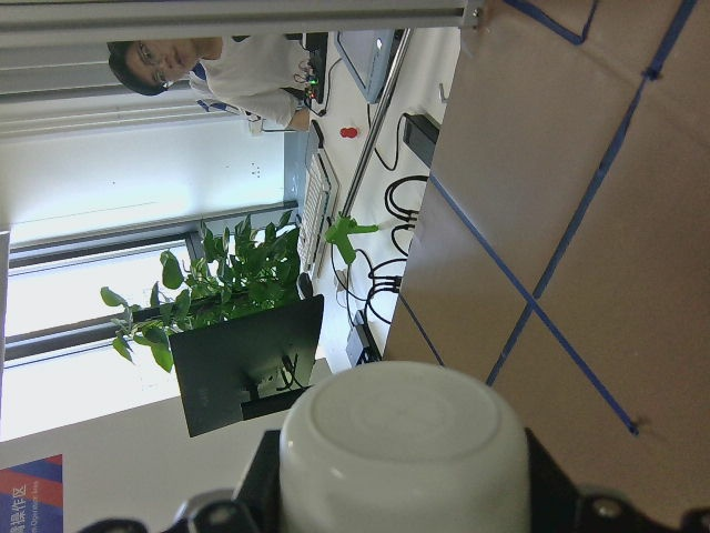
**Is it the surface at column 594, row 200 or the surface at column 386, row 297 that's farther from the camera?**
Of the surface at column 594, row 200 and the surface at column 386, row 297, the camera is farther from the surface at column 386, row 297.

